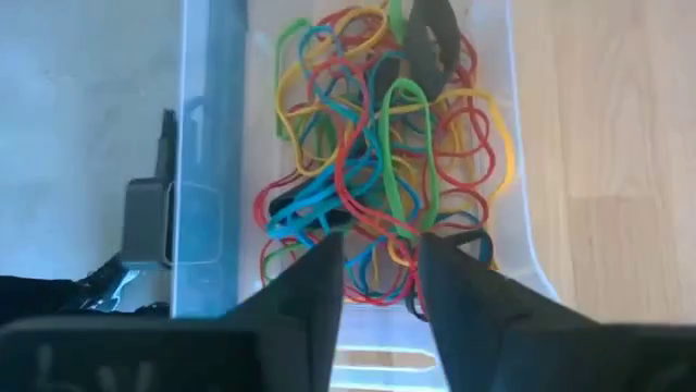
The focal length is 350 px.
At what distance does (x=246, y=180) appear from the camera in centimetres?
21.4

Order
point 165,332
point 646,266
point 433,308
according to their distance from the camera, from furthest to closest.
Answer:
point 646,266
point 433,308
point 165,332

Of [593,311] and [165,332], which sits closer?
[165,332]

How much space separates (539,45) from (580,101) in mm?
38

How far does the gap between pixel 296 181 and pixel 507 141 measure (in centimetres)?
11.6

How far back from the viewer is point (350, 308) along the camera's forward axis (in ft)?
0.63

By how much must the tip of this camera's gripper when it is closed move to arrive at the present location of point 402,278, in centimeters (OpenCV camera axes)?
(1.6, 2.2, 6.5)

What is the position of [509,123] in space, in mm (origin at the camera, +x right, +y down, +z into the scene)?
(87, -39, 189)

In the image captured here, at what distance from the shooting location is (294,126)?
0.671ft

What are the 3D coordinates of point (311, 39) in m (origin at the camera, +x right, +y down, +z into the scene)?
(-0.022, -0.095, 0.214)

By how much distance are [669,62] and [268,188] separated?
0.22 meters

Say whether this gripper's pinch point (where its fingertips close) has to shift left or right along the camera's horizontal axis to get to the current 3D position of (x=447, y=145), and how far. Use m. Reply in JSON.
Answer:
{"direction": "right", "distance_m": 0.041}

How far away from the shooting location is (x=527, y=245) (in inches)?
7.12

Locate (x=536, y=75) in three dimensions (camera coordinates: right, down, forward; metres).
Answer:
(0.102, -0.065, 0.189)

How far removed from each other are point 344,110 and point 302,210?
0.187 feet

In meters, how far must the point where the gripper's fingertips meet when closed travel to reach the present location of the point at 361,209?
0.06

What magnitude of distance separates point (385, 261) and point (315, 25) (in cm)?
14.6

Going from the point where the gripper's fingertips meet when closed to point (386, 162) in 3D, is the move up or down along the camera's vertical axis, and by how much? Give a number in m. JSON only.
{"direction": "up", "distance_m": 0.034}

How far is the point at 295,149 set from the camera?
7.86 inches

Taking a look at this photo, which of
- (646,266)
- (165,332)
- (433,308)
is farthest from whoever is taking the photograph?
(646,266)

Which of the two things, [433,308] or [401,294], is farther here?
[401,294]

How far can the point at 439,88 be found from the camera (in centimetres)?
17.3

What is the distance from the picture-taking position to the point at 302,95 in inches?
8.31

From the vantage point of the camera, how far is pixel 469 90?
0.17 meters

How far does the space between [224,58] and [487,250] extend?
18.9cm

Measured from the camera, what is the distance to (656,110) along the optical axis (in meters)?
0.18

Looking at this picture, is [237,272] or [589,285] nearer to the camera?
[589,285]
